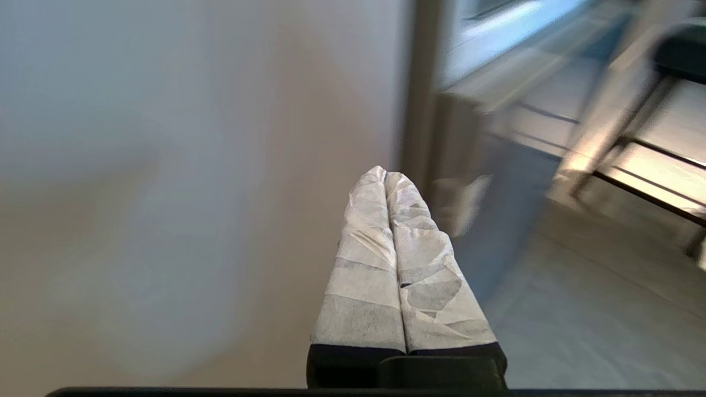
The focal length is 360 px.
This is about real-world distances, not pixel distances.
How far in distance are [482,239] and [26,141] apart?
0.609 metres

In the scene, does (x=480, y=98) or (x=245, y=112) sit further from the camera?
(x=480, y=98)

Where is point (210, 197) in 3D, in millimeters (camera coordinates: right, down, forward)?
(-106, -5, 273)

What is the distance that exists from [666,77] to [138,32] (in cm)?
138.5

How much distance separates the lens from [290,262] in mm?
392

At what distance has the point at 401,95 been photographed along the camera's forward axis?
0.399 m

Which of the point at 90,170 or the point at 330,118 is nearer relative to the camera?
the point at 90,170

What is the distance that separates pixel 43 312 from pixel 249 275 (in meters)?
0.159

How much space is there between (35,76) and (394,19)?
0.266 metres

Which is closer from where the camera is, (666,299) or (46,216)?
(46,216)

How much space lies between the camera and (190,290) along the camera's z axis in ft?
0.994

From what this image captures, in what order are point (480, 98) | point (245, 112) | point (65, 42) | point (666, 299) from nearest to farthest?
point (65, 42) → point (245, 112) → point (480, 98) → point (666, 299)

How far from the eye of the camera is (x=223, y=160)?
0.868 ft

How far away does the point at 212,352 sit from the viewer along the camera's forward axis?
36.6 centimetres

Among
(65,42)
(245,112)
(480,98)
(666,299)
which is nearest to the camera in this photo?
(65,42)

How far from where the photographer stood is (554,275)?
113.2 cm

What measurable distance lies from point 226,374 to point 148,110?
315 mm

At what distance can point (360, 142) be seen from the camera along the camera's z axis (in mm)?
380

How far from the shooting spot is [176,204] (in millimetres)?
253

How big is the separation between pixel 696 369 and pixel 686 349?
51 millimetres

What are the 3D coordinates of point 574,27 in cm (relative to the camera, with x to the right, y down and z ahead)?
(36.5, -28.8, 57.9)

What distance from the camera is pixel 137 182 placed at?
0.226 metres

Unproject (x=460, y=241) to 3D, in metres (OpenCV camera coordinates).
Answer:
(0.163, 0.057, 0.533)
